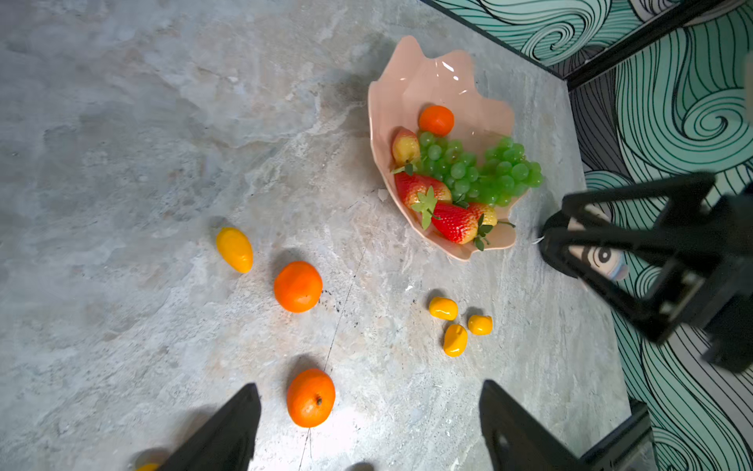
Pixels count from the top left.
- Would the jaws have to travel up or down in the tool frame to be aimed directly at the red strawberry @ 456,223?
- Down.
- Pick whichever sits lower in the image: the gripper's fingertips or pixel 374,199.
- The gripper's fingertips.
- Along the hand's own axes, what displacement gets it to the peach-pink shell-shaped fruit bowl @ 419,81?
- 6.3 cm to the right / 10.6 cm up / 32.3 cm forward.
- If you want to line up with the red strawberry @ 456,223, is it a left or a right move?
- Right.
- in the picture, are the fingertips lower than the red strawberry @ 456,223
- Yes.
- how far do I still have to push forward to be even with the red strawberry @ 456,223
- Around 20.6 cm.
